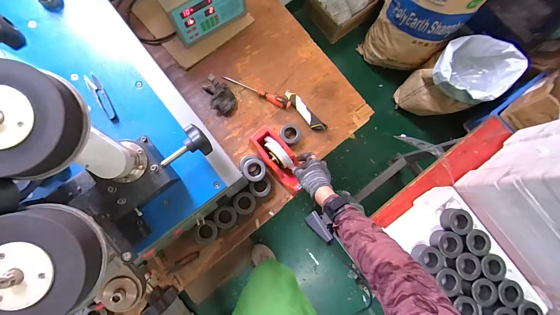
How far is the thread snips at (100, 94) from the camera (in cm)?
49.3
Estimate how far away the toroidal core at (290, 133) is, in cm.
71.6
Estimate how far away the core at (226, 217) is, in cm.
67.5
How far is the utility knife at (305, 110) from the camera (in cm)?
75.6
